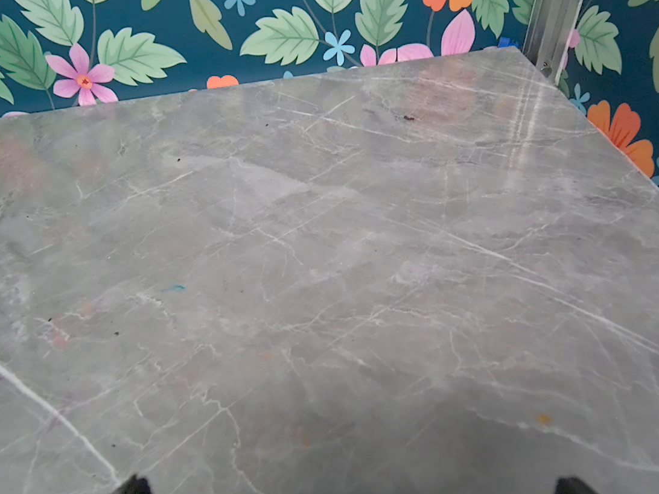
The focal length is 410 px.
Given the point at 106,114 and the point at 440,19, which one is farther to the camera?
the point at 440,19

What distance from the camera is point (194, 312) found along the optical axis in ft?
0.750

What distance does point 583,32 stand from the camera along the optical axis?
40.4 cm

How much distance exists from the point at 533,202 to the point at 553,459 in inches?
6.18

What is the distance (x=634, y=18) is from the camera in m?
0.343

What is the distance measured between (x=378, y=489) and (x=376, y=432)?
0.022m

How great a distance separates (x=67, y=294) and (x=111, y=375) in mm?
69

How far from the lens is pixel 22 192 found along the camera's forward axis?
0.319 metres

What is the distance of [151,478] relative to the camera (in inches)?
6.76

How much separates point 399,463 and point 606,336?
121 millimetres

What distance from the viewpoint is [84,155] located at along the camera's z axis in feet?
1.134

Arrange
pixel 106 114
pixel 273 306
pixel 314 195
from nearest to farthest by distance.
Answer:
pixel 273 306
pixel 314 195
pixel 106 114

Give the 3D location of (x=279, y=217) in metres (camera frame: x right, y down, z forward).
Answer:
(-0.032, -0.018, 0.276)

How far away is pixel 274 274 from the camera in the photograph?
241 millimetres

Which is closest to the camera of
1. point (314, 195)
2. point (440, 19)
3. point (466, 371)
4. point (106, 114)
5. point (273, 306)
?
point (466, 371)

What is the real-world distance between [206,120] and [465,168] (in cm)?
22.4

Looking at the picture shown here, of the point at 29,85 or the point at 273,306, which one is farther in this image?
the point at 29,85

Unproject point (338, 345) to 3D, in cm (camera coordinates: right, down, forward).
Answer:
(0.6, 4.8, 20.6)

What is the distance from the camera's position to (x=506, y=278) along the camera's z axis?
0.734 ft

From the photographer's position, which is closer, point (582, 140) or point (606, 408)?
point (606, 408)

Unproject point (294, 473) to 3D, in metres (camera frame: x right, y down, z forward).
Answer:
(-0.014, 0.089, 0.167)

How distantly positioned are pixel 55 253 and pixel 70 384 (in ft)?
0.329

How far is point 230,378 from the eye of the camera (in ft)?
0.654
